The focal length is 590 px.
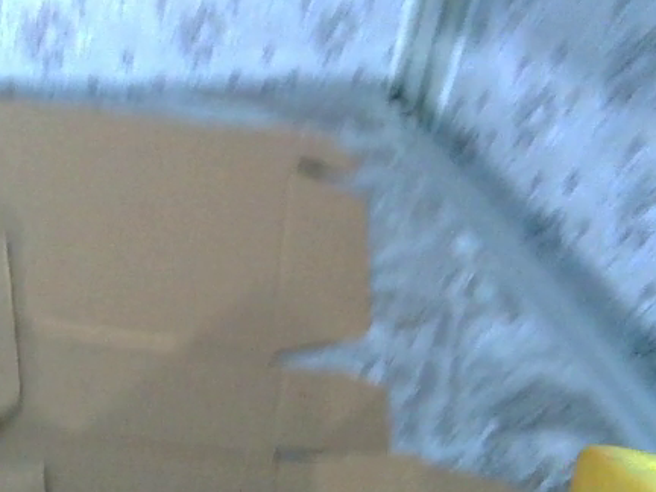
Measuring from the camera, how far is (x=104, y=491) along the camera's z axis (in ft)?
0.70

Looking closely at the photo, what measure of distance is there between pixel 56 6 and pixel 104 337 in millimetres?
278

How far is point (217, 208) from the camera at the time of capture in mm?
353

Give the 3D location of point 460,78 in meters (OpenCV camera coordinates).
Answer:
(0.113, -0.144, 0.522)

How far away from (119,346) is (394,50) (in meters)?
0.39

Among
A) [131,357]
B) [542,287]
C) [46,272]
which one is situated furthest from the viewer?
[542,287]

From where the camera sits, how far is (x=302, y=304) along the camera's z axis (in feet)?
1.00

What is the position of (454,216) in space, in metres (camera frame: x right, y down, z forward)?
(0.080, -0.019, 0.388)

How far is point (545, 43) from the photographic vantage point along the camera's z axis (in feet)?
1.41

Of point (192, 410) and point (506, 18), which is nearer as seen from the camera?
point (192, 410)

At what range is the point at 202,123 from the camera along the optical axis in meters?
0.43

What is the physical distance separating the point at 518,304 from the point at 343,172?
144 mm

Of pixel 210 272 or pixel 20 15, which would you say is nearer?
pixel 210 272

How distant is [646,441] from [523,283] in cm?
10.4

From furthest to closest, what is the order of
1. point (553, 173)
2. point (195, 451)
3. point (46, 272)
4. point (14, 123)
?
point (553, 173) > point (14, 123) > point (46, 272) > point (195, 451)

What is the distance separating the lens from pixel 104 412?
238 millimetres

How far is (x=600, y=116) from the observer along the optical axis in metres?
0.39

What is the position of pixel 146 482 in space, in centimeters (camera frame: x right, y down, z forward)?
(-6.9, 9.0, 21.9)

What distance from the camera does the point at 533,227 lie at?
447 millimetres

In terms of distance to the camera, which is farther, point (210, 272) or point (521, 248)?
point (521, 248)

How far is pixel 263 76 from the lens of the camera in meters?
0.51

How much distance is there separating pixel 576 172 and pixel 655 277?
87 millimetres

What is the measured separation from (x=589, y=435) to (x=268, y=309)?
15.9 cm
